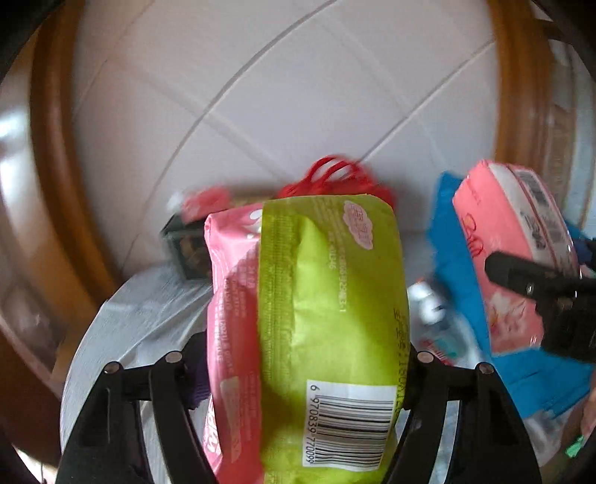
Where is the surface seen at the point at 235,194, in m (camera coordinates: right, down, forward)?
(-0.169, -0.151, 0.591)

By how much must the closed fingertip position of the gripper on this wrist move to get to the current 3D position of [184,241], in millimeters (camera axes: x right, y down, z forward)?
(-257, -56, 349)

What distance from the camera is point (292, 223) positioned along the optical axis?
0.074 metres

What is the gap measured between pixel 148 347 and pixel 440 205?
0.736m

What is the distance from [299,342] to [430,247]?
761mm

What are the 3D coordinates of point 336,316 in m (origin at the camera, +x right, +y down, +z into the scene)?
(0.011, 0.019, 0.063)

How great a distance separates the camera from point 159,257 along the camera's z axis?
25.42 inches

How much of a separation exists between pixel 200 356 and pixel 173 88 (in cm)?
61.7

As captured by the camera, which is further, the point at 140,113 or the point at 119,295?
the point at 119,295

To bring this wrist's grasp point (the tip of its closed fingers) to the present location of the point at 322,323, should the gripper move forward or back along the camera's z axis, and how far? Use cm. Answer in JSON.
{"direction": "back", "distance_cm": 6.7}

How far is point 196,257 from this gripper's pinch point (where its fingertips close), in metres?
0.447

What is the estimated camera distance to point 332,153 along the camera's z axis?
1.893 ft

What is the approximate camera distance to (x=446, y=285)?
19.44 inches

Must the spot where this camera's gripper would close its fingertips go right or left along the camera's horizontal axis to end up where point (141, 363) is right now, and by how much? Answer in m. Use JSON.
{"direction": "left", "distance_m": 0.322}

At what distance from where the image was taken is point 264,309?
0.223 feet

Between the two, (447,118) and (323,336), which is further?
(447,118)

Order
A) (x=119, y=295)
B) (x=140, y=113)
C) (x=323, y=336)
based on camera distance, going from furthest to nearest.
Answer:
(x=119, y=295) > (x=140, y=113) > (x=323, y=336)

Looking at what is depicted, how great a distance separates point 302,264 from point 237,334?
0.096ft

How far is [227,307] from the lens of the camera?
6.8 centimetres

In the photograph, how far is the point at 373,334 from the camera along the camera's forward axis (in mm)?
61

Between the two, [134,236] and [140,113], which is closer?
[140,113]

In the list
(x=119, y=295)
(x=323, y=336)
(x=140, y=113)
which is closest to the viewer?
(x=323, y=336)

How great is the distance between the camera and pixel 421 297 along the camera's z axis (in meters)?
0.475

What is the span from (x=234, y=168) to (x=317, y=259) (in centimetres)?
55.8

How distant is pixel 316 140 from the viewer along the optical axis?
1.808ft

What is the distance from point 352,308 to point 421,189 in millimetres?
766

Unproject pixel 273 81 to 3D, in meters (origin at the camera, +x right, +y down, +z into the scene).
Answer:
(-0.059, -0.411, 0.450)
